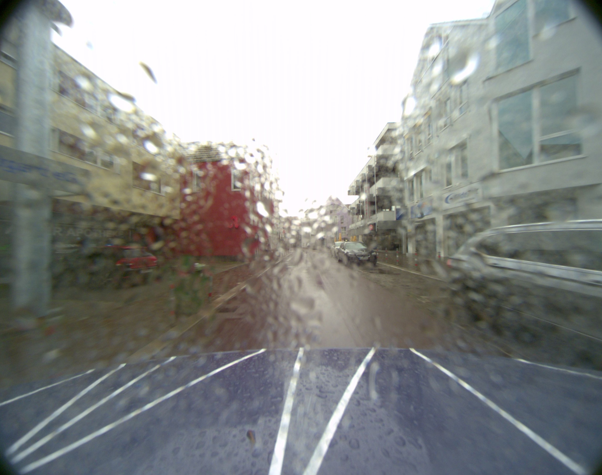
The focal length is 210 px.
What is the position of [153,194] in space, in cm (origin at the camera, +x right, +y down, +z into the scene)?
(-1046, -304, 1534)

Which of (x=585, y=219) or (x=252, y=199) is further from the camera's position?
(x=252, y=199)

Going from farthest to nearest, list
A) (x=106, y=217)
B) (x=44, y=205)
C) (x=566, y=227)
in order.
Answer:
1. (x=106, y=217)
2. (x=566, y=227)
3. (x=44, y=205)

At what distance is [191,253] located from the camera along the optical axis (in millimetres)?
17887

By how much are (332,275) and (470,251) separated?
6690 mm

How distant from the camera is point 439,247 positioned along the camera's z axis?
13.4 meters

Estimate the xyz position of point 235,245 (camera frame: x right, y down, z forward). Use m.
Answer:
(-5.29, 0.68, 17.46)

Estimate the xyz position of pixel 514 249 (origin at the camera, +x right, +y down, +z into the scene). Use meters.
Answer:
(2.96, 0.16, 2.94)

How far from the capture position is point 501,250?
3.05 m

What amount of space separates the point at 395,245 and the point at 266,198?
1550 centimetres

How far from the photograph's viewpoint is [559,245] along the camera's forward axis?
8.14ft

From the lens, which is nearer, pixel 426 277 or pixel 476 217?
pixel 426 277

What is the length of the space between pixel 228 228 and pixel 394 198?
61.8 feet

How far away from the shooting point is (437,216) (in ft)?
44.7

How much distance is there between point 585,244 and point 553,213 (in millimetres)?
11300

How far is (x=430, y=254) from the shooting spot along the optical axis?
862 inches

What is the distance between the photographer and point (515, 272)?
2894 mm

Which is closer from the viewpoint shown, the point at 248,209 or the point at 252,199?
the point at 248,209

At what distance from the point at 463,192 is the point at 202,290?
13127 millimetres

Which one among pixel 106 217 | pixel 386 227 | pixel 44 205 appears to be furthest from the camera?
pixel 386 227

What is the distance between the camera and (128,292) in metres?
7.52

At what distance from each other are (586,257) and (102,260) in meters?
11.2

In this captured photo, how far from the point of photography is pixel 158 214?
51.7 ft
